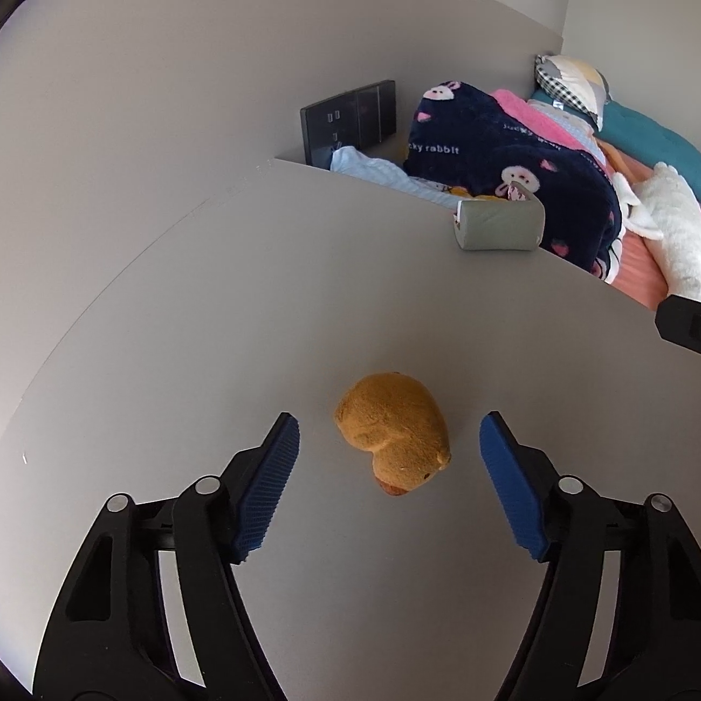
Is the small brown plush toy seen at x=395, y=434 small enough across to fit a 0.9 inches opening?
No
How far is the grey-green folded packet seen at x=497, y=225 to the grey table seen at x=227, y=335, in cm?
About 16.8 centimetres
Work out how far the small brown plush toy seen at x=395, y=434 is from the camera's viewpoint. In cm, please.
About 11.1 centimetres
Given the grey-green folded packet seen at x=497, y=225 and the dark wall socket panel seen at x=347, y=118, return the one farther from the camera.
The dark wall socket panel
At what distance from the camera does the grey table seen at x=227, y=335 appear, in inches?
About 6.4 inches
